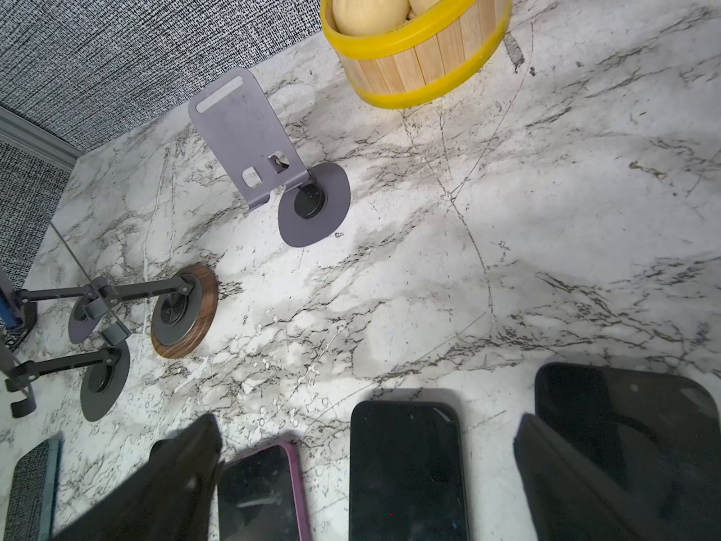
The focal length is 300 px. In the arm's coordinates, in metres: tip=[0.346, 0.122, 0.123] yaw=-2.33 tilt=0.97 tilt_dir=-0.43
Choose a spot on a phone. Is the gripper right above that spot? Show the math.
Phone: at (407, 494)
Spot straight below the gripper: (444, 425)
Gap right in the picture ≈ -0.025 m
Gap up in the picture ≈ -0.035 m
Picture right, in the arm's axes = (cos(yaw), sin(yaw)) = (cos(-2.33), sin(-2.33)) = (-0.688, -0.725)
Picture up, in the arm's axes = (-sin(yaw), cos(yaw)) = (0.725, -0.688)
Move = gap right × picture right + gap up × picture up = -0.025 × (-0.688, -0.725) + (-0.035) × (0.725, -0.688) = (-0.008, 0.042) m
New position = tip + move = (0.346, 0.122) + (-0.008, 0.042) = (0.338, 0.164) m
Distance to move = √((-0.008)² + 0.042²) = 0.043 m
Lined up (within 0.02 m)? 0.043 ≥ 0.02, so no
